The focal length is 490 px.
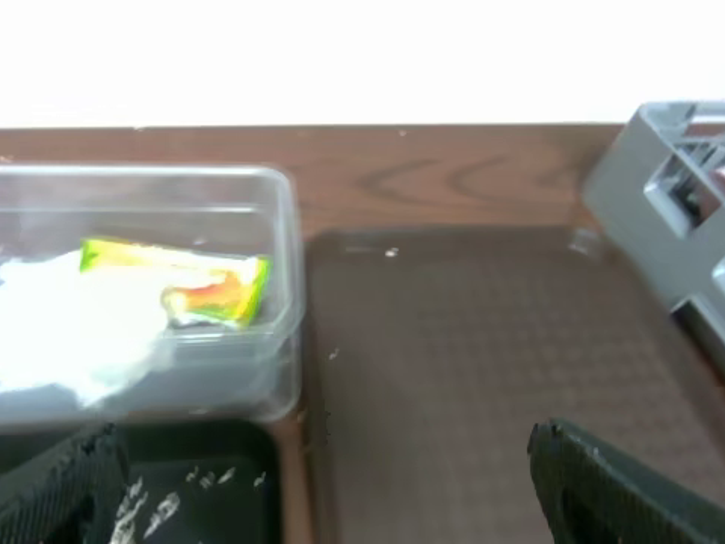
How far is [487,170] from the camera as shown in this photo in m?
0.539

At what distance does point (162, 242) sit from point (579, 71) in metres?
0.481

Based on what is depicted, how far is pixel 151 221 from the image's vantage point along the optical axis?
1.127ft

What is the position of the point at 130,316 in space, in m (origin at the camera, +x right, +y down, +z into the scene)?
(-0.163, 0.031, 0.332)

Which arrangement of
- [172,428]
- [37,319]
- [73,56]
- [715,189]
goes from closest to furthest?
1. [172,428]
2. [37,319]
3. [715,189]
4. [73,56]

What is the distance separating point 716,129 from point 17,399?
0.642 m

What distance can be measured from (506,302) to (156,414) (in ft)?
0.941

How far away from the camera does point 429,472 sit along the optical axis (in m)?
0.322

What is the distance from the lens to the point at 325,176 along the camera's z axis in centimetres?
49.7

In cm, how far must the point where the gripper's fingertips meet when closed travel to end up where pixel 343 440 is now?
24.4

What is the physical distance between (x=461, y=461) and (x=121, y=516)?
0.214 meters

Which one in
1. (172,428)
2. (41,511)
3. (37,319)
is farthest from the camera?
(37,319)

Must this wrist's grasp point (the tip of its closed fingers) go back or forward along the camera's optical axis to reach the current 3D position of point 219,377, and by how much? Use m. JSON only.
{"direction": "forward", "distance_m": 0.201}

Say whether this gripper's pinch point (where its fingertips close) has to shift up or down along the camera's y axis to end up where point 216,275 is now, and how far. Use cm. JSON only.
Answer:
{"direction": "up", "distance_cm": 3.1}

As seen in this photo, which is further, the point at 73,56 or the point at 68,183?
the point at 73,56

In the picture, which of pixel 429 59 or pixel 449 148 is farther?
pixel 449 148

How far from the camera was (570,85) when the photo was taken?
0.571 m

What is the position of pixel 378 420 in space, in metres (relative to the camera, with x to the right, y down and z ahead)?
(0.010, 0.102, 0.338)

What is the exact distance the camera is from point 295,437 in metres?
0.322

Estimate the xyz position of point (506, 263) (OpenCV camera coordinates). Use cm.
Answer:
(12.8, -0.7, 45.2)

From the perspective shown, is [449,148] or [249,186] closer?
[249,186]

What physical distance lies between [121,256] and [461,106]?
15.83 inches

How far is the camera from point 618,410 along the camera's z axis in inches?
14.72

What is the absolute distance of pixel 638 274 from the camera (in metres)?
0.453

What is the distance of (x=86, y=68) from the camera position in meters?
0.446

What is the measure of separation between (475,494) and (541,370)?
0.115 m

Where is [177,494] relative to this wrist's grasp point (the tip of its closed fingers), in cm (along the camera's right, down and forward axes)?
(-10.4, 10.1, 19.2)
